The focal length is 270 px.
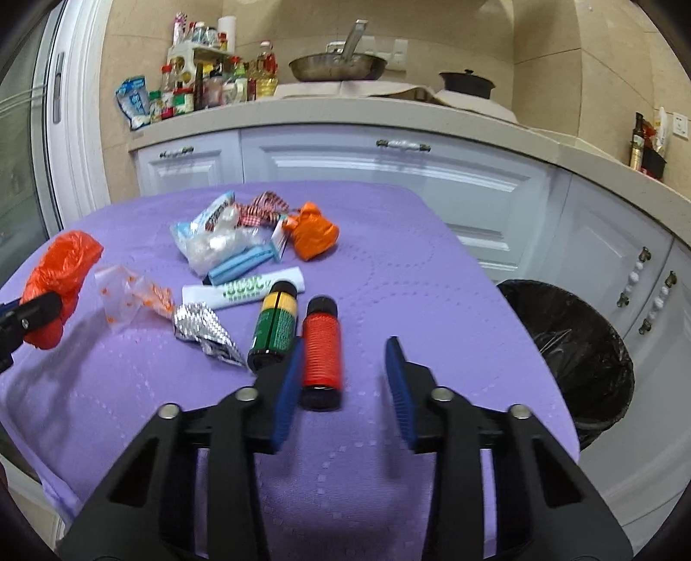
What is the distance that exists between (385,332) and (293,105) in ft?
1.785

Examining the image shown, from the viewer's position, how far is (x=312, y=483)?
3.51 inches

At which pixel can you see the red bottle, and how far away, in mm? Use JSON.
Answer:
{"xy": [321, 349], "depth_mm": 131}

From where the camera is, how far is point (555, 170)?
488mm

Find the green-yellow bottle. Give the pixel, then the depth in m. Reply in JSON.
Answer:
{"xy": [274, 328], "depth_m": 0.140}

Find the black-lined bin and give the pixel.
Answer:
(574, 341)

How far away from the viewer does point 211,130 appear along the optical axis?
1.748ft

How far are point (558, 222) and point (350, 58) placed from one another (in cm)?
70.5

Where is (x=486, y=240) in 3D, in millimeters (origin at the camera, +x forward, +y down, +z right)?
(640, -102, 373)

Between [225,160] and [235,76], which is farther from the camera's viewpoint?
[235,76]

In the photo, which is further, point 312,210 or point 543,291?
point 543,291

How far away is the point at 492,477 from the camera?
0.085 meters

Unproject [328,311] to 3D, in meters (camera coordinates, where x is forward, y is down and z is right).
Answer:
(0.158, 0.019, -0.011)

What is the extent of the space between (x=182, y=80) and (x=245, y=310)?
0.915 m

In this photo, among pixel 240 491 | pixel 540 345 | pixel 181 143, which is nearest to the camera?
pixel 240 491

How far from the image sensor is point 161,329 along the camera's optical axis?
156 millimetres

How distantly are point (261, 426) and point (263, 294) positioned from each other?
13.1 cm

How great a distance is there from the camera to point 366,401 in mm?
127

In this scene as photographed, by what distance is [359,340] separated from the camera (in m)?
0.162

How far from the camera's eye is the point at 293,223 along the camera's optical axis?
0.794 feet
